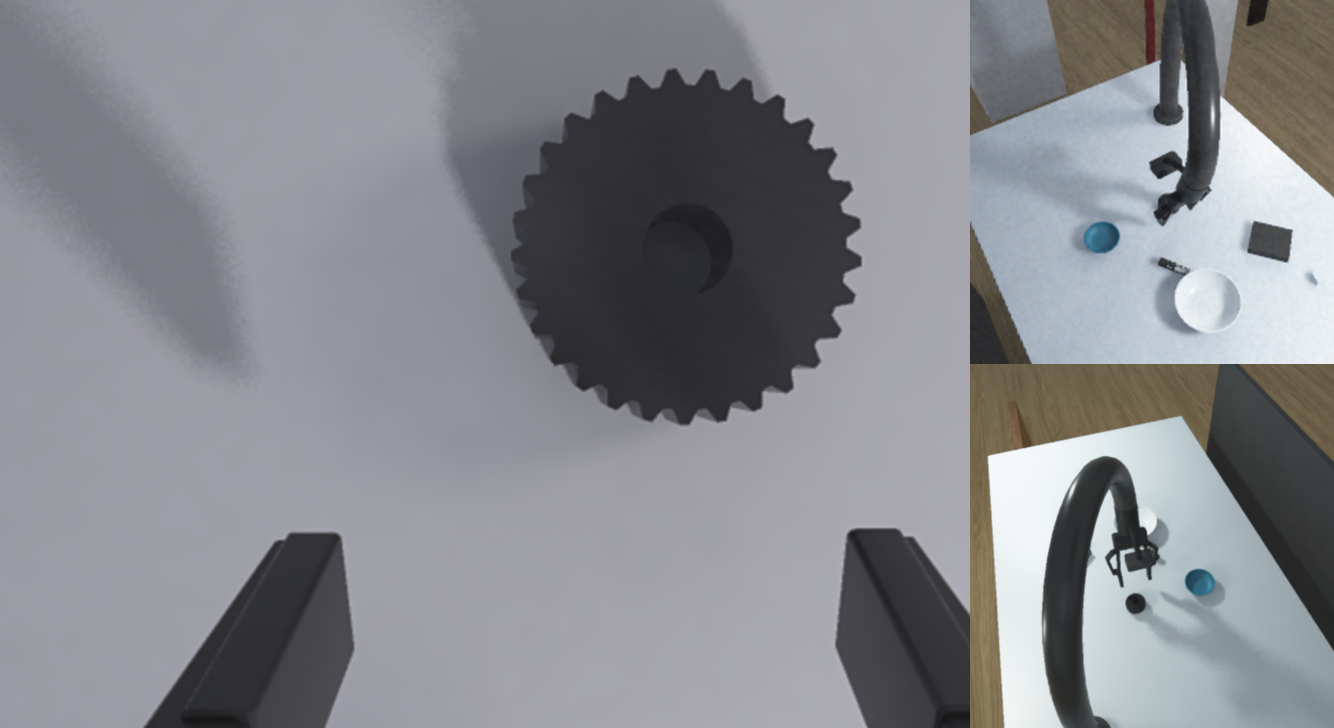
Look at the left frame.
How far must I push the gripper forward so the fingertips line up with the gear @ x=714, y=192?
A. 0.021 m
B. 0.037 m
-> B
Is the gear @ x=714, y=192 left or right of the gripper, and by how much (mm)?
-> Right by 19 mm.
